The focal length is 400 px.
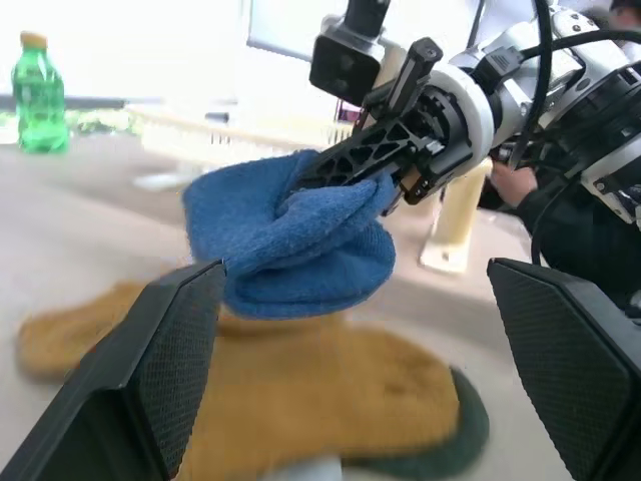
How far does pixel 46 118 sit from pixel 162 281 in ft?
2.076

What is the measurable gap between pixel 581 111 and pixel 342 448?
23.1cm

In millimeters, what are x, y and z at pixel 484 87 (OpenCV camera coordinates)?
(87, -84, 213)

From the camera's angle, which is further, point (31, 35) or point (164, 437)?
point (31, 35)

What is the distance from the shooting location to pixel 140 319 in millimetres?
68

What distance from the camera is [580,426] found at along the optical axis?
0.067 metres

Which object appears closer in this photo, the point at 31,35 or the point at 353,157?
the point at 353,157

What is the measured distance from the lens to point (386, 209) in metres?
0.178

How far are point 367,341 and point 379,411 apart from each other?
50mm

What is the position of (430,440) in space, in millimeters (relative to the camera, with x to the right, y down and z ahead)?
(49, 90, 180)

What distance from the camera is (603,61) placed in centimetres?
22.4

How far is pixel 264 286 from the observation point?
14.8 centimetres

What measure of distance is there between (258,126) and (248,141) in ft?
0.905

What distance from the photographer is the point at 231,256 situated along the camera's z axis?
13.9cm

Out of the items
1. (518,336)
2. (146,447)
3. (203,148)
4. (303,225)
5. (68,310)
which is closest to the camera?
(146,447)

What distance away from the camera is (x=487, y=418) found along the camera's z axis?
213mm

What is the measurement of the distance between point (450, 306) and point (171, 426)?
29.9 centimetres

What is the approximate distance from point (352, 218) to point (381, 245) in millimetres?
23

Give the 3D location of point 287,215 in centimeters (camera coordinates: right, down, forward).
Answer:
(-1.3, -1.0, 14.9)

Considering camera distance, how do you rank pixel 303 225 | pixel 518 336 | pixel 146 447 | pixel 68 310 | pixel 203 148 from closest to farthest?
pixel 146 447 < pixel 518 336 < pixel 303 225 < pixel 68 310 < pixel 203 148

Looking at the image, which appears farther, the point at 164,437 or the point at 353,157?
the point at 353,157

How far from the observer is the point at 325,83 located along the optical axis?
0.746 ft

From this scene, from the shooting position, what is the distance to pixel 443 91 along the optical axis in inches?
7.65
